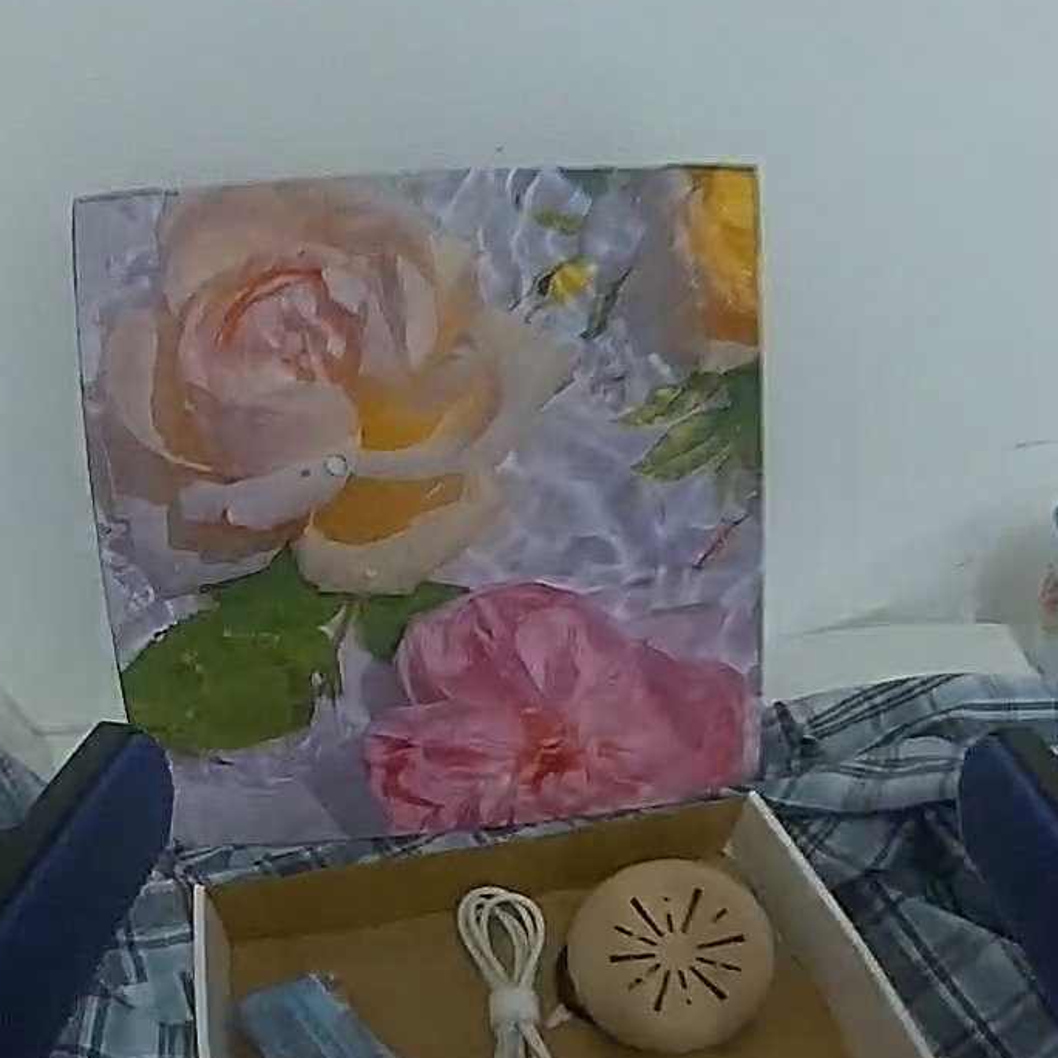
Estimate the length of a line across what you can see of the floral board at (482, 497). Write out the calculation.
Actual size: about 29.4 cm
Endpoints: (98, 524), (762, 479)
Apparent size = sqrt((762 - 98)^2 + (524 - 479)^2) = 666 px
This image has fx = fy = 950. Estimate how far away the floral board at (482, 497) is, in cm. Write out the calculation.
Distance = focal length * actual size / apparent size = 950 * 29.4 / 666 = 41.9 cm
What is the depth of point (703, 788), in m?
0.441
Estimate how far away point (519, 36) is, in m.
0.401
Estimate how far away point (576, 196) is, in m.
0.391
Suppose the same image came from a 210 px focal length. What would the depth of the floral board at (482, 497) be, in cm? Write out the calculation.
Distance = focal length * actual size / apparent size = 210 * 29.4 / 666 = 9.3 cm
